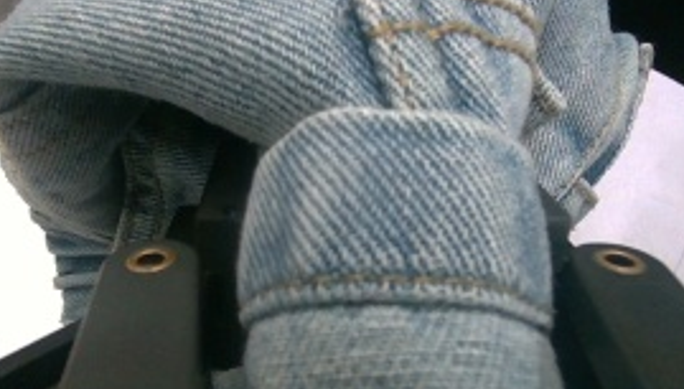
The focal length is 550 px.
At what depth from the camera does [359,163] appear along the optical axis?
0.216 feet

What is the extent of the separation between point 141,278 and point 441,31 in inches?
2.04

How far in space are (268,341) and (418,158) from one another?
0.091 feet

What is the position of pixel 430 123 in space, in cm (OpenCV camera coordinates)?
(1.1, -0.9, 6.8)

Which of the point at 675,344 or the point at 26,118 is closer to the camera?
the point at 675,344

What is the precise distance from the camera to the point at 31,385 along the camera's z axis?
7.1cm

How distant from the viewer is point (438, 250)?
2.51 inches

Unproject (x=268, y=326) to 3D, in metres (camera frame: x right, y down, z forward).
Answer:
(-0.009, 0.016, 0.064)

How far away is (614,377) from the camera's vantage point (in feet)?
0.208

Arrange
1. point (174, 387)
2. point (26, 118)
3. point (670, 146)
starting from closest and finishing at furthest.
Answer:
point (174, 387) < point (26, 118) < point (670, 146)

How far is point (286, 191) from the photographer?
0.066m

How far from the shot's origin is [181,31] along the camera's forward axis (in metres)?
0.070

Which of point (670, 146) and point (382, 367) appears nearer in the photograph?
point (382, 367)

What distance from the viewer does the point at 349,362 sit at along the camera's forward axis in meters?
0.060

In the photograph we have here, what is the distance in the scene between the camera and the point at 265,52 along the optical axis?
0.226ft

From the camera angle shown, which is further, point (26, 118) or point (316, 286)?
point (26, 118)

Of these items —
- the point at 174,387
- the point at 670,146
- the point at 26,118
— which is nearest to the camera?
the point at 174,387

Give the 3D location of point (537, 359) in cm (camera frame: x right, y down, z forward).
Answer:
(2.3, 1.9, 6.4)

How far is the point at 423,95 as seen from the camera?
71mm

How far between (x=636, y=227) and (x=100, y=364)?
0.403 metres
